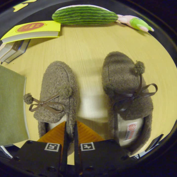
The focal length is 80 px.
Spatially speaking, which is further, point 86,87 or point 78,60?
point 78,60

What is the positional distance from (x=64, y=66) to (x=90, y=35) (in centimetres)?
21.7

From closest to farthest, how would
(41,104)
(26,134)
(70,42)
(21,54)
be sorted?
(41,104)
(26,134)
(70,42)
(21,54)

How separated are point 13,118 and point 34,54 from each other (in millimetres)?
294

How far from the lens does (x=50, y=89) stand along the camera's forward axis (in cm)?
12.7

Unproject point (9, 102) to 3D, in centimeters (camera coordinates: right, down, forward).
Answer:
(-20.5, 4.4, 12.8)

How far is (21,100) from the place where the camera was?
0.584 ft

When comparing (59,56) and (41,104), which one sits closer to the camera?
(41,104)

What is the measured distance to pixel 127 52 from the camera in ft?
0.643

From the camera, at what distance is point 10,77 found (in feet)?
0.456

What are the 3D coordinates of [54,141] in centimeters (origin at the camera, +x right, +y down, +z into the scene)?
(-3.5, 7.2, 6.6)

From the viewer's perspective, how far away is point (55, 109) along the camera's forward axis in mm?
112

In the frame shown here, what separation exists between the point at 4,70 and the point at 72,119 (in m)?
0.228

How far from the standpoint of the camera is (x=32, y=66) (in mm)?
222

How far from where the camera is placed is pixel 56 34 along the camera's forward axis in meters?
0.239

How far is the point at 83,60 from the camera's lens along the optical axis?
20.1 cm

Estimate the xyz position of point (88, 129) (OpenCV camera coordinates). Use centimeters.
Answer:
(0.4, 7.0, 10.4)

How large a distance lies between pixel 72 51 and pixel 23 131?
1.095ft

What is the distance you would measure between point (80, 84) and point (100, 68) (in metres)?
0.066

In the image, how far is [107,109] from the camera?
161 mm

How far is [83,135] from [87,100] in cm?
9.1

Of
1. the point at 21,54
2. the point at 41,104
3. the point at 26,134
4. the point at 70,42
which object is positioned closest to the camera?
the point at 41,104

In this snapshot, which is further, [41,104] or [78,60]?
[78,60]
